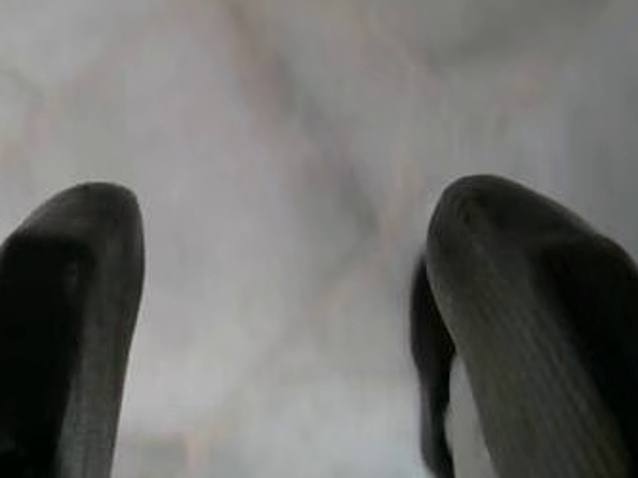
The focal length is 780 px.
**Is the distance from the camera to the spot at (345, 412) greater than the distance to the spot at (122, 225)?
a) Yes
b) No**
a)

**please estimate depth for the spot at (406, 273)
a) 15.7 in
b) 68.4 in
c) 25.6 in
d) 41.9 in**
c)

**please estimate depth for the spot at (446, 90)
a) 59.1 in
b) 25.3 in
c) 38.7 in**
b)

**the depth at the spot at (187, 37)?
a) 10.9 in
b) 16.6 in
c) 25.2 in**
c)

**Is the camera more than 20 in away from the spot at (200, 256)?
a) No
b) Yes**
b)

